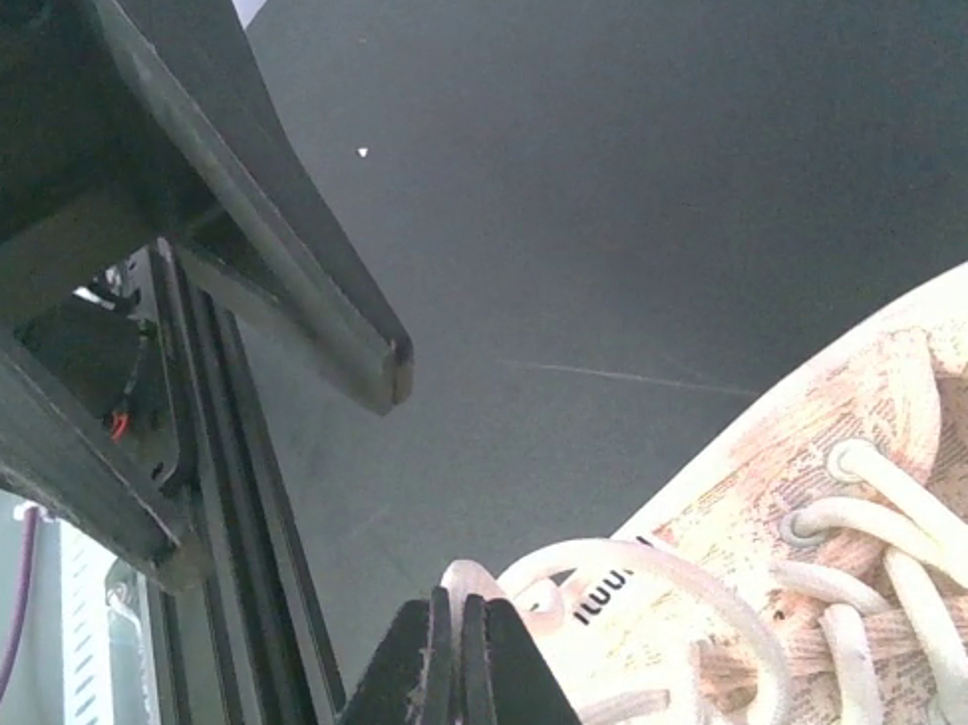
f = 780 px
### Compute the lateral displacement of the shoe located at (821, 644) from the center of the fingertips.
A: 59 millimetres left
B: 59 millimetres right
B: 59 millimetres right

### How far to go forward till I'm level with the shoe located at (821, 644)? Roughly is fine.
21 millimetres

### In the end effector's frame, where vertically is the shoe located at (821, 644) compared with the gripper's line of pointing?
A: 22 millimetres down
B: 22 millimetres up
A: 22 millimetres down

